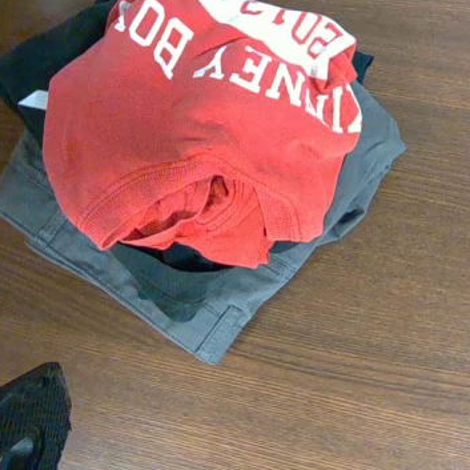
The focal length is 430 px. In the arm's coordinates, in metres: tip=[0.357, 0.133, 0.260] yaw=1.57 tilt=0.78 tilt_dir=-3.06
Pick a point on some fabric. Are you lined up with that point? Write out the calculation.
Fabric: at (207, 176)
Going straight down, the gripper lands at: (303, 379)
Offset right in the image ≈ -0.057 m
Offset up in the image ≈ 0.119 m
Image right, in the arm's axes = (cos(yaw), sin(yaw)) = (cos(1.57), sin(1.57)) = (0.001, 1.000)
Image up, in the arm's axes = (-sin(yaw), cos(yaw)) = (-1.000, 0.001)
Move = offset right × image right + offset up × image up = -0.057 × (0.001, 1.000) + 0.119 × (-1.000, 0.001) = (-0.119, -0.057) m
New position = tip + move = (0.357, 0.133) + (-0.119, -0.057) = (0.238, 0.076) m
Distance to move = √((-0.119)² + (-0.057)²) = 0.132 m
Lined up (within 0.02 m)? 0.132 ≥ 0.02, so no
